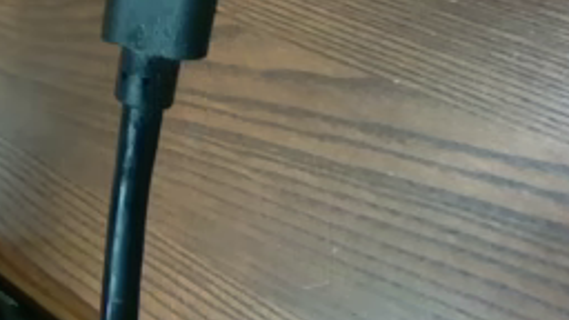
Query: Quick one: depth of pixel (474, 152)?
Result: Somewhere near 325 mm.
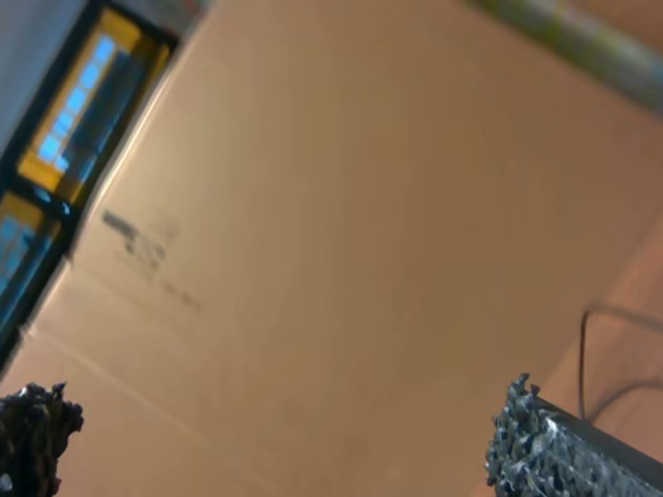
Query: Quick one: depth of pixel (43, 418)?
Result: Somewhere near 81 mm.
